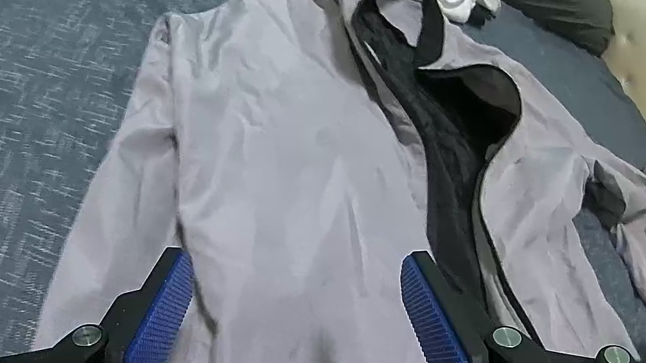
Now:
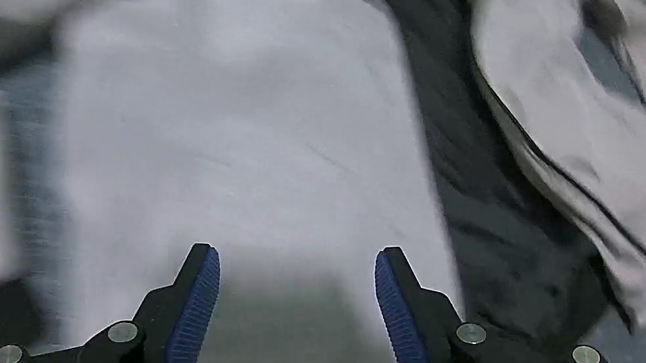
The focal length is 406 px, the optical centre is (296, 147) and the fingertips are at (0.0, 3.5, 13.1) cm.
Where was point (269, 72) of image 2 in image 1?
[318, 185]
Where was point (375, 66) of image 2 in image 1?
[400, 198]
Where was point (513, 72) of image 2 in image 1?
[510, 233]
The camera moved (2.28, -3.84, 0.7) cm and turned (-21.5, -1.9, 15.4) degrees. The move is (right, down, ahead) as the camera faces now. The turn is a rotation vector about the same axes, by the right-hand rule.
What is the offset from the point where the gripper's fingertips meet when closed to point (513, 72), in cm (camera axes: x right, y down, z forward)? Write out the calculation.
Same point in image 1: (510, 233)
Lens distortion: too large to triangulate
Depth ≈ 29.2 cm
Right of the camera ≈ 17.6 cm
Down from the camera ≈ -6.2 cm
From the fingertips = (right, down, depth) − fingertips = (17.6, -6.2, 29.2) − (0.0, 3.5, 13.1) = (17.6, -9.7, 16.1) cm
Would the fingertips close on that exact spot? no
